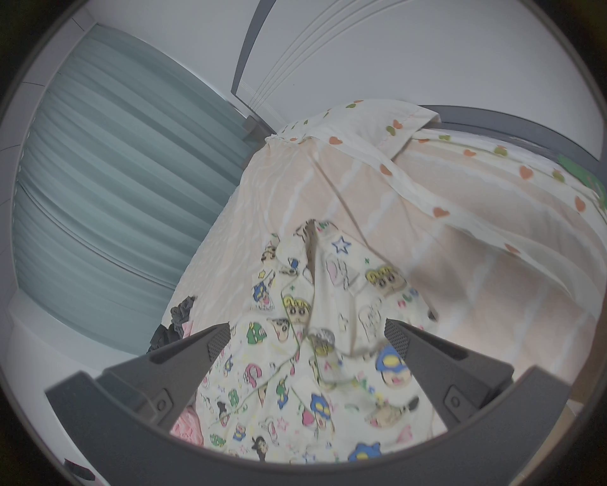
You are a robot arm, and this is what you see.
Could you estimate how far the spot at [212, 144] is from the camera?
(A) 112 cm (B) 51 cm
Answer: A
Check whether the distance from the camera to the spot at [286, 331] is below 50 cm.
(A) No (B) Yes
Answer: B
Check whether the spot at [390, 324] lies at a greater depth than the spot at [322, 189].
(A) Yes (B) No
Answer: B
